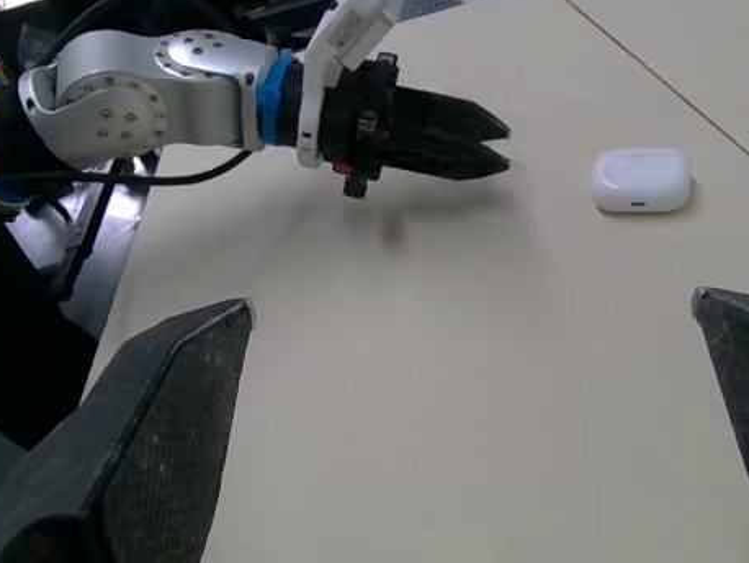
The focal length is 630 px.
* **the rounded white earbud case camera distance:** 35 cm
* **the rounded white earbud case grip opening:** 5 cm
